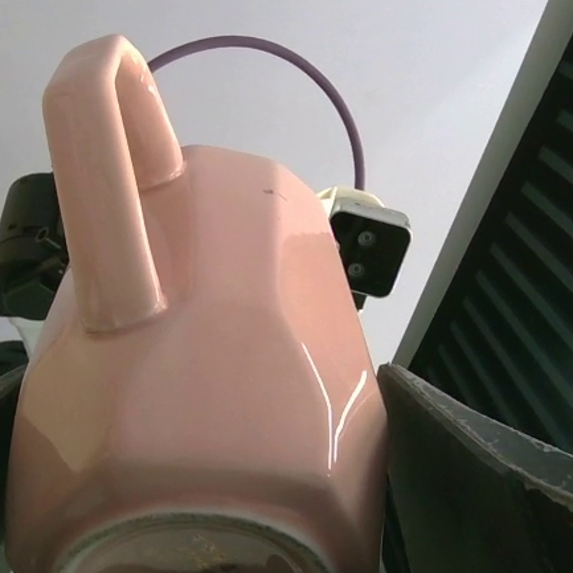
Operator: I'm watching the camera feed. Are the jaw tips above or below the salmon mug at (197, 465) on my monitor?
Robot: In the frame, the jaw tips are above the salmon mug at (197, 465).
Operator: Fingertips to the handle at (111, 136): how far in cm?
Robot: Estimated at 6.7 centimetres.
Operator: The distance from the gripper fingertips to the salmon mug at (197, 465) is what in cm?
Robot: I estimate 6.2 centimetres.
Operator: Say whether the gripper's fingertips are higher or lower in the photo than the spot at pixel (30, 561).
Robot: In the photo, the gripper's fingertips appear higher than the spot at pixel (30, 561).
